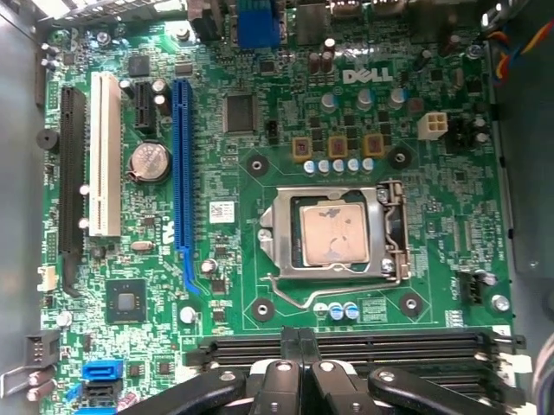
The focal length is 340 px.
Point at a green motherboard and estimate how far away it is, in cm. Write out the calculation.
Pixel: (281, 123)
Opposite edges: (43, 223), (499, 185)
Apparent size = √((499 − 43)² + (223 − 185)²) = 458 px
Physical size ≈ 24.5 cm
Depth = focal length × physical size / apparent size = 340 × 24.5 / 458 = 18.2 cm
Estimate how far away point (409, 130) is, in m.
0.180
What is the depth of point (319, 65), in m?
0.181
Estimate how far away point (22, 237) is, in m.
0.184
